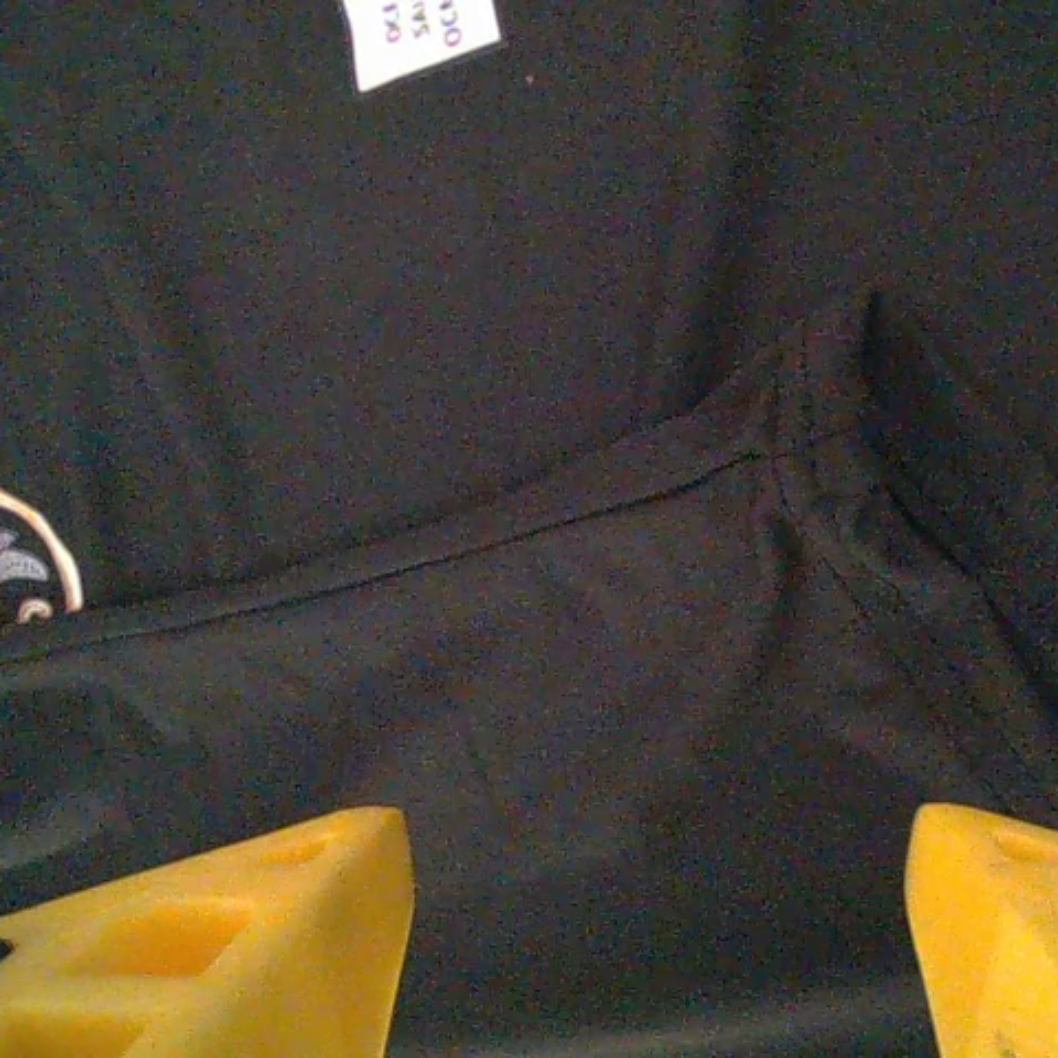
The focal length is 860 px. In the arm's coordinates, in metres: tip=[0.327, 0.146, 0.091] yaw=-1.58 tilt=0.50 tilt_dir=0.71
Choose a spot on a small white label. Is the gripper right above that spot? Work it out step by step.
Small white label: at (404, 38)
Where the gripper would land: (790, 679)
Error right in the picture ~ -0.079 m
Error up in the picture ~ 0.126 m
Picture right, in the arm's axes = (cos(yaw), sin(yaw)) = (cos(-1.58), sin(-1.58)) = (-0.009, -1.000)
Picture up, in the arm's axes = (-sin(yaw), cos(yaw)) = (1.000, -0.009)
Move = error right * picture right + error up * picture up = -0.079 * (-0.009, -1.000) + 0.126 * (1.000, -0.009) = (0.127, 0.078) m
Goal = tip + move = (0.327, 0.146) + (0.127, 0.078) = (0.454, 0.224) m
Distance to move = sqrt(0.127**2 + 0.078**2) = 0.149 m
Lined up (within 0.02 m)? 0.149 >= 0.02, so no
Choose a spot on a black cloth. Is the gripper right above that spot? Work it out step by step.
Black cloth: at (653, 446)
Where the gripper would land: (790, 679)
Error right in the picture ~ -0.027 m
Error up in the picture ~ 0.044 m
Picture right, in the arm's axes = (cos(yaw), sin(yaw)) = (cos(-1.58), sin(-1.58)) = (-0.009, -1.000)
Picture up, in the arm's axes = (-sin(yaw), cos(yaw)) = (1.000, -0.009)
Move = error right * picture right + error up * picture up = -0.027 * (-0.009, -1.000) + 0.044 * (1.000, -0.009) = (0.044, 0.027) m
Goal = tip + move = (0.327, 0.146) + (0.044, 0.027) = (0.371, 0.173) m
Distance to move = sqrt(0.044**2 + 0.027**2) = 0.052 m
Lined up (within 0.02 m)? 0.052 >= 0.02, so no
